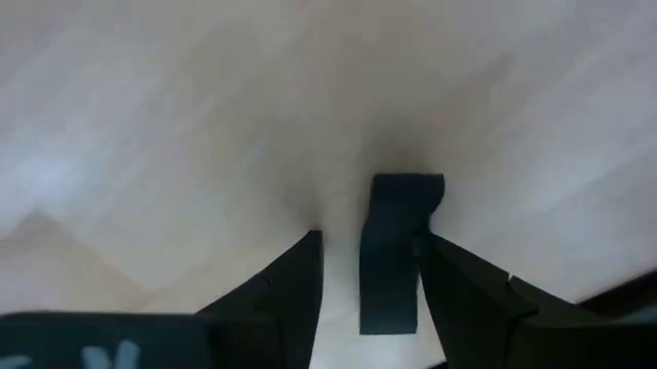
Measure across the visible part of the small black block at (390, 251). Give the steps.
Real size: about 1.8 cm
Edge pixels: (360, 246), (417, 257)
Size in pixels = sqrt((417 - 360)^2 + (257 - 246)^2) = 58 px
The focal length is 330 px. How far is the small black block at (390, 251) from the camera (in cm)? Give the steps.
Distance from the camera = focal length * real size / size in pixels = 330 * 1.8 / 58 = 10.2 cm
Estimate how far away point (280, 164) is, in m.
0.096
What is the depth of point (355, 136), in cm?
9.2
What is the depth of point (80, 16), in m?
0.081
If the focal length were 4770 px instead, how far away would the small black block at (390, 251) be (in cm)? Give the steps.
Distance from the camera = focal length * real size / size in pixels = 4770 * 1.8 / 58 = 148.0 cm
